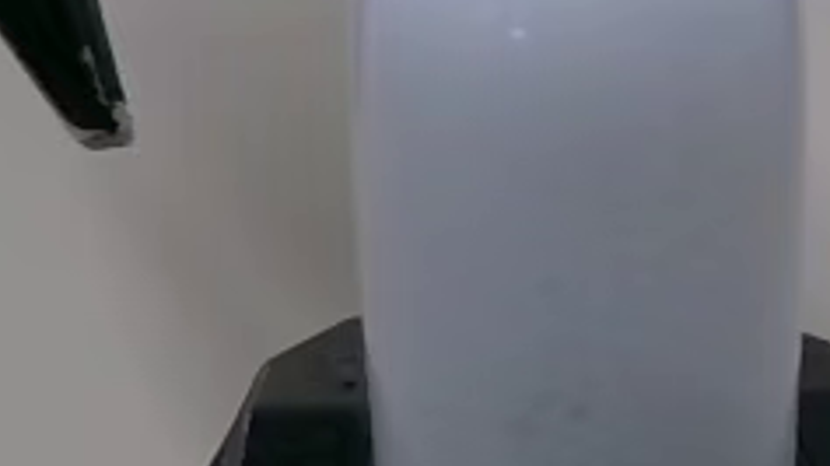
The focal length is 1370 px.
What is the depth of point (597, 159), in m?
0.061
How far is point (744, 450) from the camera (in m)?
0.066
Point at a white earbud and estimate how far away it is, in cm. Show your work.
Location: (579, 36)
Opposite edges: (362, 285), (796, 285)
Size in pixels = 796 − 362 = 434 px
True size ≈ 2.1 cm
Depth = focal length × true size / size in pixels = 1370 × 2.1 / 434 = 6.6 cm
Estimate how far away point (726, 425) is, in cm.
6.5
